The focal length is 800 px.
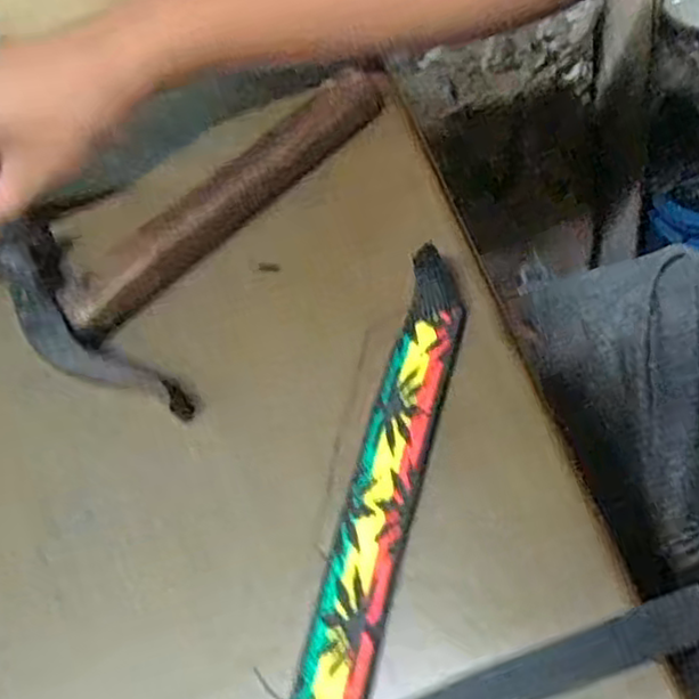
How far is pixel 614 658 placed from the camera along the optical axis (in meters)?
0.261

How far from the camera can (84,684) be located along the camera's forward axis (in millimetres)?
305

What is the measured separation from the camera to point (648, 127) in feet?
2.334

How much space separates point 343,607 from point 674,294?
27.4cm

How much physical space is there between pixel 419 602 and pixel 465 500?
40mm

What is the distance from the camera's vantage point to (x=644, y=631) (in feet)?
0.856

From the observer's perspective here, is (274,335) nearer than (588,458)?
Yes

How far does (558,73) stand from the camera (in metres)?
0.667

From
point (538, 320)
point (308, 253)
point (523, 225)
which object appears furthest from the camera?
point (523, 225)

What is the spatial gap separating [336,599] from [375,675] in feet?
0.094

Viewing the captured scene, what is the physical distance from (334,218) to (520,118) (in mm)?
393

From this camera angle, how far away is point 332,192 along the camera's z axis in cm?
37.1

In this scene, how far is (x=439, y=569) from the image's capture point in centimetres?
28.6

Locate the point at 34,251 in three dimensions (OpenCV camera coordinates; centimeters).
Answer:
(-13.5, -4.3, 37.1)

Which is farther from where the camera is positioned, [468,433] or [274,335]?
[274,335]

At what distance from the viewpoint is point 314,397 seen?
33.4 cm

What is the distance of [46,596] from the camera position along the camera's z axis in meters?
0.324

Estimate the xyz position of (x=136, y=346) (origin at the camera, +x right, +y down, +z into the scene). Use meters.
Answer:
(-0.087, -0.002, 0.352)

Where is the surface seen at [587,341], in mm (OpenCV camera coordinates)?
(140, -5, 453)

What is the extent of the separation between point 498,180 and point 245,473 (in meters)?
0.496

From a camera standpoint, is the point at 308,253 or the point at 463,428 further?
the point at 308,253

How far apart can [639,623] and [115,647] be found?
0.187 m

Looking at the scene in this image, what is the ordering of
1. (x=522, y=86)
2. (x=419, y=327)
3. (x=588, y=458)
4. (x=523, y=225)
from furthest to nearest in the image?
(x=523, y=225), (x=522, y=86), (x=588, y=458), (x=419, y=327)
